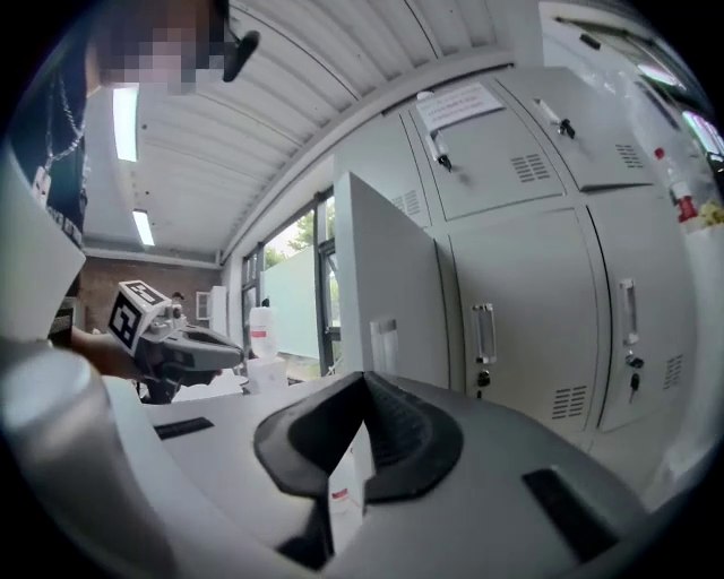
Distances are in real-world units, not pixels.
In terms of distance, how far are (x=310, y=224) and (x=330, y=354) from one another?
149.0 centimetres

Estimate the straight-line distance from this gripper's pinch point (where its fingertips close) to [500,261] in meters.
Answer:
0.315

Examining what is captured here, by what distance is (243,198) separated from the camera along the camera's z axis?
198.0cm

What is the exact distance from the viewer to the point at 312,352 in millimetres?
1761

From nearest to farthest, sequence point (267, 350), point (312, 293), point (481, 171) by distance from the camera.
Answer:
point (481, 171) < point (267, 350) < point (312, 293)

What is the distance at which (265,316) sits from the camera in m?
1.420

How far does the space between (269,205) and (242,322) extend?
8.098 ft

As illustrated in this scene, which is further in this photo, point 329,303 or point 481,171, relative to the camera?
point 329,303

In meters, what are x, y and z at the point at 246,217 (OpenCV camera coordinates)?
(-1.831, -1.090, 2.243)

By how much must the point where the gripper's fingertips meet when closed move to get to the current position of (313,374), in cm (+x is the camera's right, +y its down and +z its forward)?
(-56.8, 95.1, 169.7)

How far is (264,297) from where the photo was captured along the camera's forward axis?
8.446 feet

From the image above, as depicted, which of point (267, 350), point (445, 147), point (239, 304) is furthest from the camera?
point (239, 304)

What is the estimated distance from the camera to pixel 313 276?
5.852ft

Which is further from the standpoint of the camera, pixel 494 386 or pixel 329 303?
pixel 329 303

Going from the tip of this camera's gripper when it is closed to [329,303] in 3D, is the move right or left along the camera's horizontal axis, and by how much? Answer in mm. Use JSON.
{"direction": "left", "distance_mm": 323}

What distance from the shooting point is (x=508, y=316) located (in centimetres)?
24.7

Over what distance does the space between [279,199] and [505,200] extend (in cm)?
217.7

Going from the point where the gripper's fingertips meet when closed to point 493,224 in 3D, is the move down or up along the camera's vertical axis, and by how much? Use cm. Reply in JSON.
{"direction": "up", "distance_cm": 17.4}

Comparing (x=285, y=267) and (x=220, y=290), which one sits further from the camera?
(x=220, y=290)

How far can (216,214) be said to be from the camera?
212.6 centimetres

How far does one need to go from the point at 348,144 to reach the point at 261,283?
8.852 ft

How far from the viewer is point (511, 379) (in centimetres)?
22.8

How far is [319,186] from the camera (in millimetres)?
1676

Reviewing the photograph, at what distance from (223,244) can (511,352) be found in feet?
15.164

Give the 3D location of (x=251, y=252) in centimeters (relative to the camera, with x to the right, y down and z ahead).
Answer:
(-227.8, -71.2, 307.7)

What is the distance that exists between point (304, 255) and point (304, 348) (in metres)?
1.089

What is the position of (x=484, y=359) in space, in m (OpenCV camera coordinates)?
(0.222, 0.131, 0.263)
